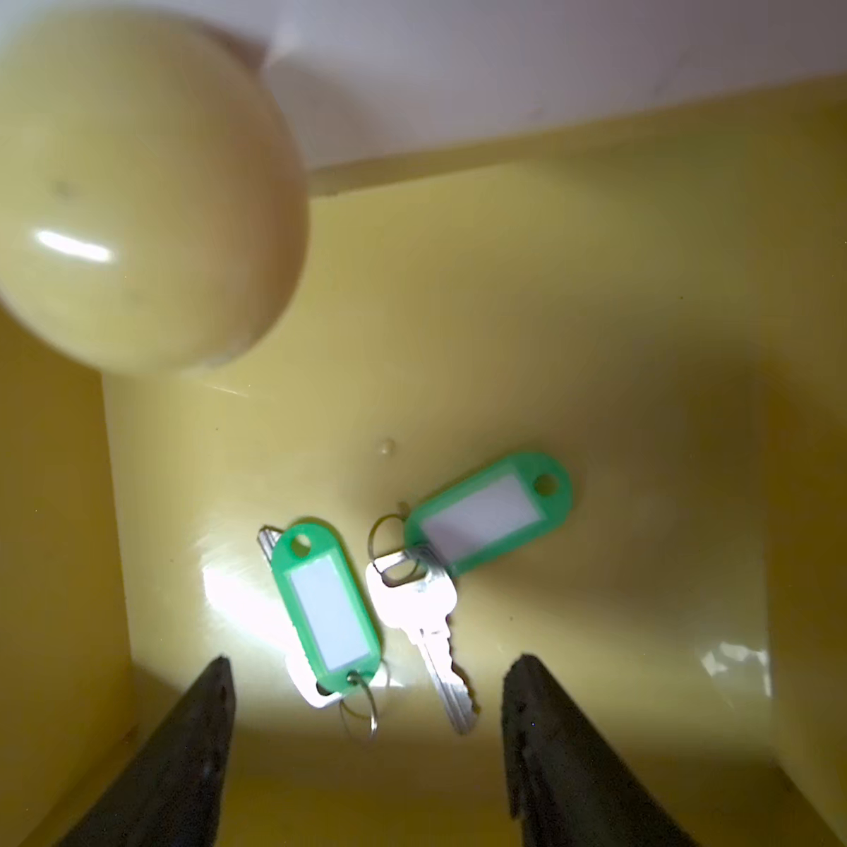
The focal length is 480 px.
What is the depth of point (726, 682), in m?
0.125
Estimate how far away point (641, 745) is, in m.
0.130
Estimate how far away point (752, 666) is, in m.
0.123
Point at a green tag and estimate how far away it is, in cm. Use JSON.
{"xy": [513, 501], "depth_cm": 13.0}
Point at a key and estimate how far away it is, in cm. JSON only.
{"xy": [414, 607], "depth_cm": 13.7}
